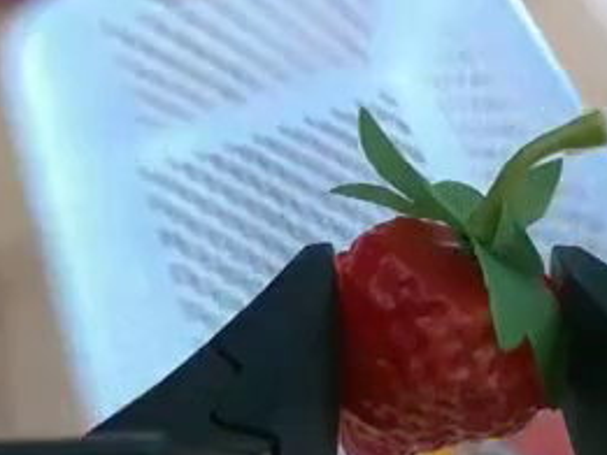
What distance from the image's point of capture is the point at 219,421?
0.208ft

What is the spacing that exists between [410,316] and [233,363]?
38mm

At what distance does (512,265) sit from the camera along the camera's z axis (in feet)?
0.341

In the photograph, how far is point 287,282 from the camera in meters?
0.093

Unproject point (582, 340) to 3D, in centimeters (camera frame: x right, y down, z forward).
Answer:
(3.3, 1.3, 8.7)

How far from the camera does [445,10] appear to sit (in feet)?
1.008

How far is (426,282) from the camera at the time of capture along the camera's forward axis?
0.107m

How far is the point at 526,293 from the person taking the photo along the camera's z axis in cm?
10.3

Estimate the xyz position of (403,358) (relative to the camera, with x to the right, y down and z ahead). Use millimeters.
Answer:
(14, 18, 104)

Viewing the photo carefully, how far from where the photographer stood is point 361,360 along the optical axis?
0.107m

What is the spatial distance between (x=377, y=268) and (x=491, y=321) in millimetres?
18

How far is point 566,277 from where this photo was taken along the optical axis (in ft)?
0.303

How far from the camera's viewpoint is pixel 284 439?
6.8 centimetres

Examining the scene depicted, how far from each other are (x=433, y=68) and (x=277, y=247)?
106 mm

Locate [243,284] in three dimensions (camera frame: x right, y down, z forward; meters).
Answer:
(-0.024, 0.023, 0.323)

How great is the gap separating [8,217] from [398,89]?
18.9 cm
